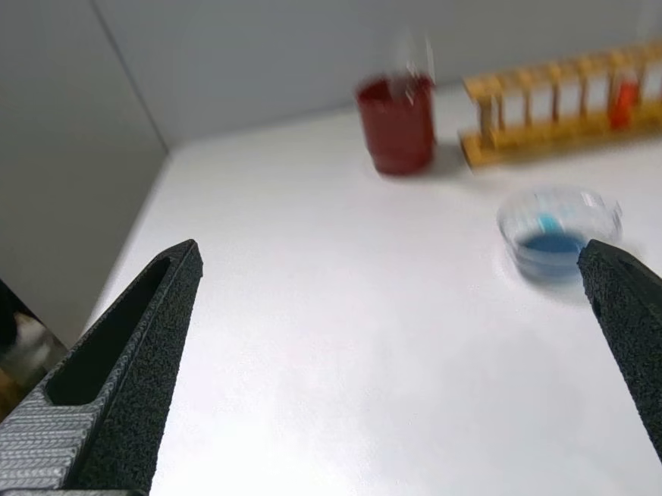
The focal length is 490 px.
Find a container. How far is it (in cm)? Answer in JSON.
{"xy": [551, 218], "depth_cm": 42.0}
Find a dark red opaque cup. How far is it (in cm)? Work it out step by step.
Position in the image: (403, 158)
Opposite edges: (394, 79), (397, 174)
Size in pixels = √((397 - 394)² + (174 - 79)²) = 95 px
Actual size ≈ 10.6 cm
Distance from the camera = focal length × actual size / size in pixels = 490 × 10.6 / 95 = 54.7 cm
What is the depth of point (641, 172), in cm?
45.4
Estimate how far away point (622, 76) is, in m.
0.49
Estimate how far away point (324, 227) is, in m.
0.49
